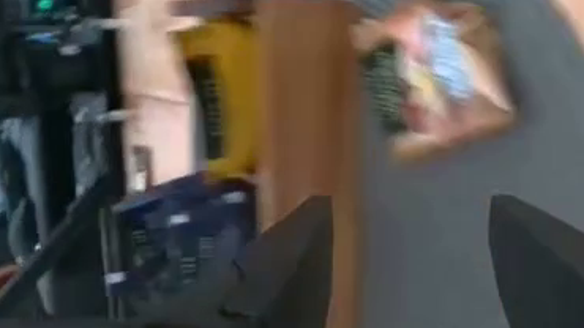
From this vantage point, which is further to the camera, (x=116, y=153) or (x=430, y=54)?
(x=116, y=153)

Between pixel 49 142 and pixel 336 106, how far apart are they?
79.8cm

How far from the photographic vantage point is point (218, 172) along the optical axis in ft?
0.739

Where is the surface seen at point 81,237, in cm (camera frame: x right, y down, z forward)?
(-25.1, 8.7, 67.0)

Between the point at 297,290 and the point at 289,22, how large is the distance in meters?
0.165

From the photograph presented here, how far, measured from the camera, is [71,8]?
66.0 cm

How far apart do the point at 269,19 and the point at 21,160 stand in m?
0.948

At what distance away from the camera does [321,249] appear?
88mm

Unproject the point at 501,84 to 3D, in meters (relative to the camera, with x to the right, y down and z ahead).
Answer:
(0.072, -0.027, 0.166)

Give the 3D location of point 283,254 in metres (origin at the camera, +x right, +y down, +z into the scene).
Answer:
(-0.001, 0.013, 0.077)

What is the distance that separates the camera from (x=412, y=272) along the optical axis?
0.754ft

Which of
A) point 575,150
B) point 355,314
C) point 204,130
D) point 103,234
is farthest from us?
point 103,234

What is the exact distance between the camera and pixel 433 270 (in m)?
0.218

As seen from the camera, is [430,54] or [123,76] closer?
[430,54]

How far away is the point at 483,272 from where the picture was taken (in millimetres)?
193

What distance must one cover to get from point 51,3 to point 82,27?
0.263 feet

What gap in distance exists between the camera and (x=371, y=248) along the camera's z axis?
0.255 meters

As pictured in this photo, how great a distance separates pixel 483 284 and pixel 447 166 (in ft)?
0.158

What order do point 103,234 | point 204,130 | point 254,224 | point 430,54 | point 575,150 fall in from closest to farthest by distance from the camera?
1. point 575,150
2. point 430,54
3. point 204,130
4. point 254,224
5. point 103,234

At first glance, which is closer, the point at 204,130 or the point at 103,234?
the point at 204,130

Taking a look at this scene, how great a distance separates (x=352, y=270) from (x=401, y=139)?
0.265ft

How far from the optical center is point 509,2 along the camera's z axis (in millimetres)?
164

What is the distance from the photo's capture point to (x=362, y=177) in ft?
0.829
